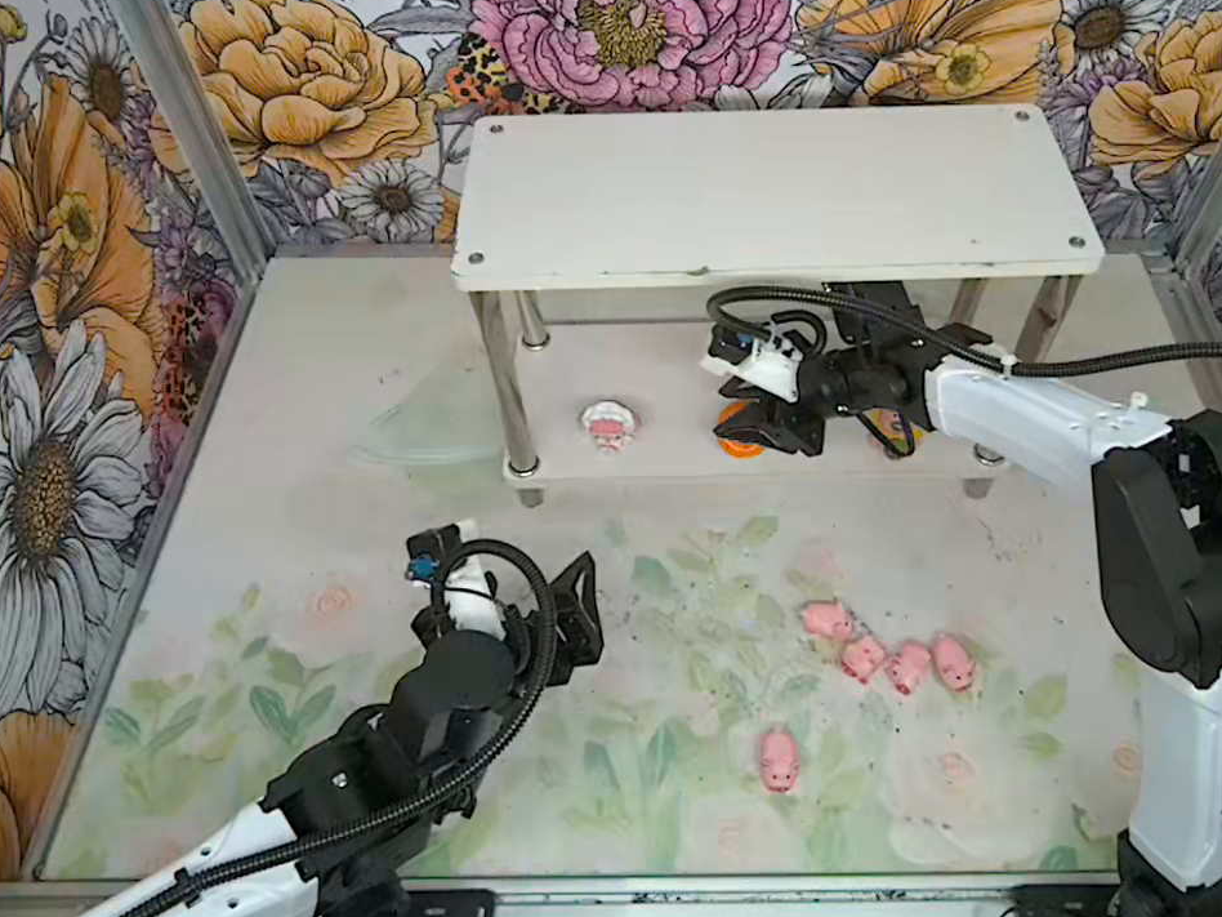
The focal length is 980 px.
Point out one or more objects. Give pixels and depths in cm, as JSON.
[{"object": "white hooded pink doll toy", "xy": [609, 424], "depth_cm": 92.2}, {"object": "pink pig toy", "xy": [829, 619], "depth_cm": 90.0}, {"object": "pink pig toy", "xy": [908, 666], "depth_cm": 87.0}, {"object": "pink pig toy front", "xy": [779, 757], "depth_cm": 82.6}, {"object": "pink pig toy left pair", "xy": [860, 658], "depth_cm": 87.4}, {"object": "pink pig toy", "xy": [948, 655], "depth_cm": 88.3}]
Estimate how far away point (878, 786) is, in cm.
83.3
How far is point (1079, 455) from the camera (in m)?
0.59
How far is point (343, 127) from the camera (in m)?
1.12
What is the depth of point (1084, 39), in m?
1.06
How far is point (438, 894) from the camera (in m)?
0.77
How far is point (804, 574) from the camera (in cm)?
95.6
